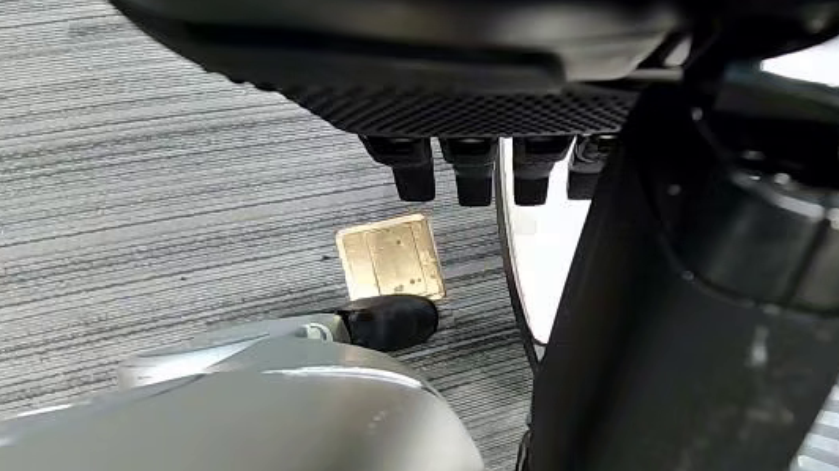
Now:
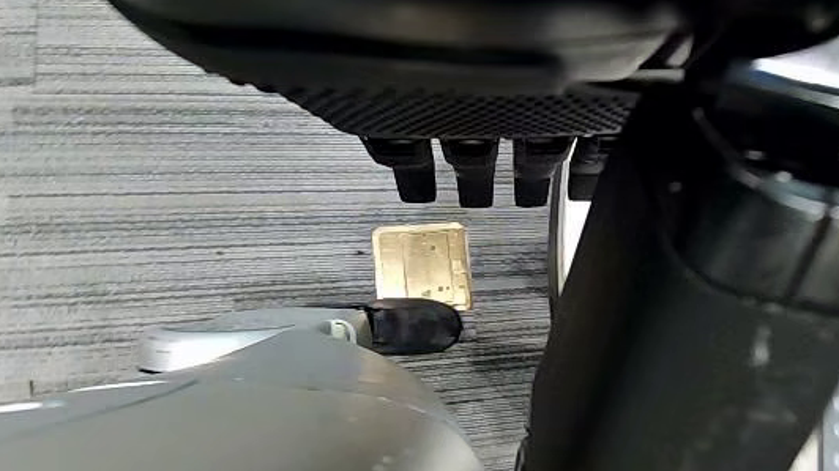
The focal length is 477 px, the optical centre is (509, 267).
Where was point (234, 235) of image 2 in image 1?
[195, 259]
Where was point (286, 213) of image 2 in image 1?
[244, 229]
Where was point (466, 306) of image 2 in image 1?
[440, 294]
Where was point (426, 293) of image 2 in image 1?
[398, 288]
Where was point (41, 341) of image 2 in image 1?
[19, 393]
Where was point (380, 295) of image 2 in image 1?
[353, 296]
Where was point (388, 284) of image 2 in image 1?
[359, 284]
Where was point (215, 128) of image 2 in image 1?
[157, 153]
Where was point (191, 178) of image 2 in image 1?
[141, 208]
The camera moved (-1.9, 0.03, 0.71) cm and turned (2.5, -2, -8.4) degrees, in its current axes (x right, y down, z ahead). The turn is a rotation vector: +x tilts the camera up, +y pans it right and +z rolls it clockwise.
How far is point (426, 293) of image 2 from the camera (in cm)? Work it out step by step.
Match in image 1: (398, 288)
Lens distortion: small
With the camera's turn undone = (398, 288) rotated by (-2.5, 2, 8.4) degrees = (412, 293)
Shift in x = 412 - 426 = -14 px
Pixels from centre = 412 - 509 = -97 px
Depth = (focal length * move right - pixels from centre * move ahead) / shift = (477 * (-1.9) - (-97) * 0.71) / (-14) = (-906.3 - (-68.87)) / (-14) = -837.43 / (-14) = 59.8 cm
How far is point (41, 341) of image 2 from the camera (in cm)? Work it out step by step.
Match in image 1: (19, 393)
Lens distortion: small
With the camera's turn undone = (19, 393) rotated by (-2.5, 2, 8.4) degrees = (34, 340)
Shift in x = 34 - 41 = -7 px, too small to triangulate
Depth ≈ 52.7 cm
